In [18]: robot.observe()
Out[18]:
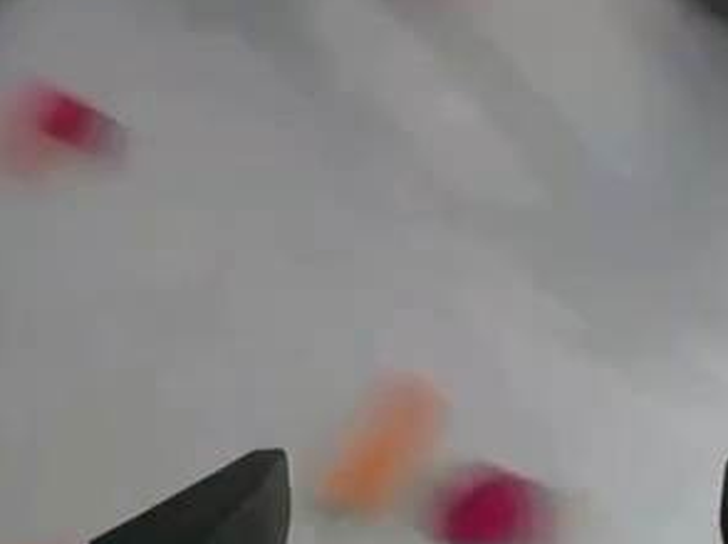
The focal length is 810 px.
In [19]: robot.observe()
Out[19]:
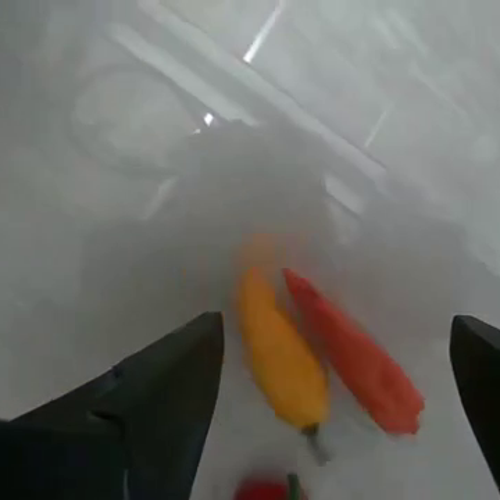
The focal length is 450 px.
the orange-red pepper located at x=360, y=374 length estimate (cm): 6.0
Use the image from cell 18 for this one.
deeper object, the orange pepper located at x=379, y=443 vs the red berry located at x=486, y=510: orange pepper
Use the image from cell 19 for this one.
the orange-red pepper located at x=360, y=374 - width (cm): 1.4
